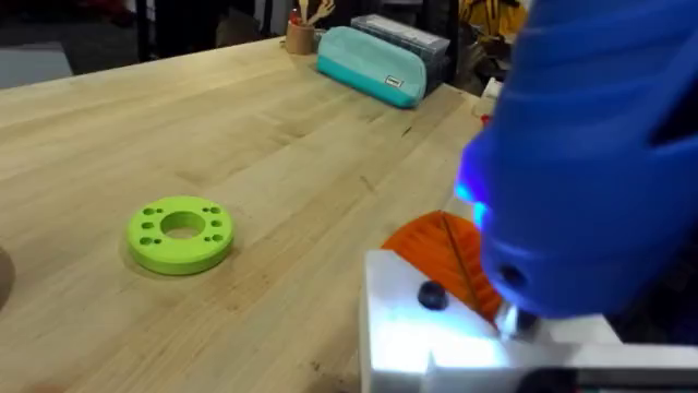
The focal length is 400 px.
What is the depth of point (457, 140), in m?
0.64
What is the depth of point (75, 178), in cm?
38.7
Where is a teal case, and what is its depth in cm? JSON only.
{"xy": [362, 60], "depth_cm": 70.4}
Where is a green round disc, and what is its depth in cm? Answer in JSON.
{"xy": [172, 255], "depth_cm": 31.8}
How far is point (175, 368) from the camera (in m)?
0.27
